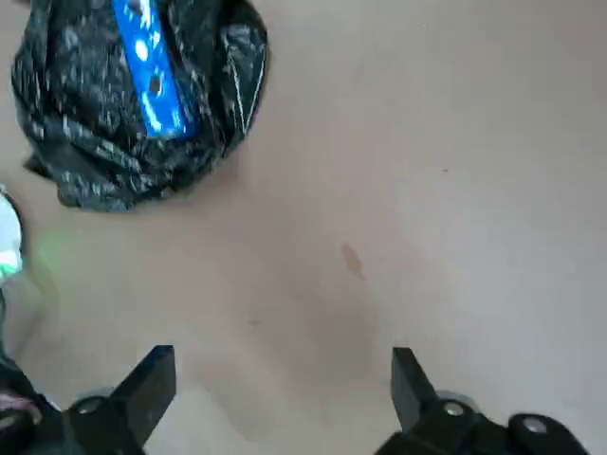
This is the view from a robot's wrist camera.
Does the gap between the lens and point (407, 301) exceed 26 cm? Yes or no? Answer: Yes
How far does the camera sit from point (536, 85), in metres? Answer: 0.474 m
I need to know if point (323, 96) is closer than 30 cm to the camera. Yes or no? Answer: No
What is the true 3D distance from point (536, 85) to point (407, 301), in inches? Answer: 14.1 in
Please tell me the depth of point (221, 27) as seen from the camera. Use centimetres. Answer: 42.7 cm
